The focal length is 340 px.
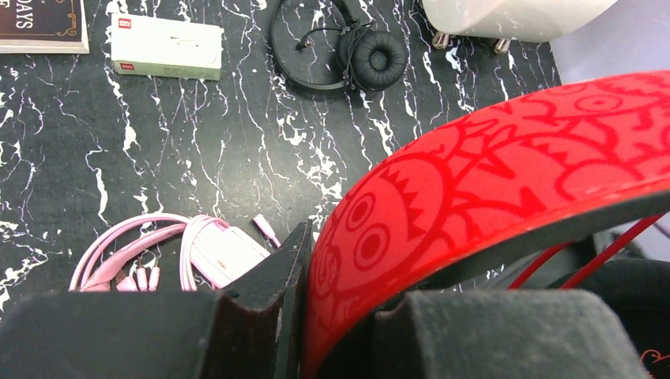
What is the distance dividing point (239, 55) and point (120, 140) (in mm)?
175

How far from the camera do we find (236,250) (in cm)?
30.0

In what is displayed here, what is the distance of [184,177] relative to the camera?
0.39 meters

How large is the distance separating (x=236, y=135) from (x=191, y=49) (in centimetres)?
10.7

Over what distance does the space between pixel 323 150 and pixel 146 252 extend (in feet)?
0.79

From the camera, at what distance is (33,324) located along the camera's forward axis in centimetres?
3.3

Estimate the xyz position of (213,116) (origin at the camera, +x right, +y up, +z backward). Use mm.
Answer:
(-139, 92, -412)

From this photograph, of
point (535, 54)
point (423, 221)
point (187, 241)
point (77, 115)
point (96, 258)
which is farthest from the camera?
point (535, 54)

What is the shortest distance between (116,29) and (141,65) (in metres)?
0.04

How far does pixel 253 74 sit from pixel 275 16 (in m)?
0.09

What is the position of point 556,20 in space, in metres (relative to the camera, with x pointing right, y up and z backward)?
(0.298, 0.225, -0.441)

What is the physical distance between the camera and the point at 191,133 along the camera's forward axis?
0.40m

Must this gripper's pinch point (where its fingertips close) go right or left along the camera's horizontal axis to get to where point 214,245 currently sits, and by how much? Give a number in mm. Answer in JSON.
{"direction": "left", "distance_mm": 98}

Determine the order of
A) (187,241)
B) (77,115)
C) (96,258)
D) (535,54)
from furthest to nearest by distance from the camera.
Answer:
(535,54) > (77,115) > (96,258) > (187,241)

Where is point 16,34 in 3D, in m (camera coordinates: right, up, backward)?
(-0.316, 0.160, -0.342)

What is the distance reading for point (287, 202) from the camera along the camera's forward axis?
1.398ft

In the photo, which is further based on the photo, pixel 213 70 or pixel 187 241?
pixel 213 70

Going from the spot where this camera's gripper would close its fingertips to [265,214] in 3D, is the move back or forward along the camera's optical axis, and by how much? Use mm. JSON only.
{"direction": "forward", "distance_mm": 265}

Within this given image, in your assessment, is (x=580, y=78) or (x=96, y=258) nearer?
(x=96, y=258)

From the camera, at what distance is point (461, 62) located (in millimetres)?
556

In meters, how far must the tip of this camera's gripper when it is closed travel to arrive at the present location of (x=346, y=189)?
0.31

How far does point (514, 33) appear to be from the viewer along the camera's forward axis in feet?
1.56

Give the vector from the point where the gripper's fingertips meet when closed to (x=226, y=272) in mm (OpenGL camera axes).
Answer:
(-85, -50, -141)

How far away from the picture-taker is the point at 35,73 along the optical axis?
0.36 metres

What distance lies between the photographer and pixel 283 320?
66 mm

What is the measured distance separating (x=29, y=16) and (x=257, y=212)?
313 mm

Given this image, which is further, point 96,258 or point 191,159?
point 191,159
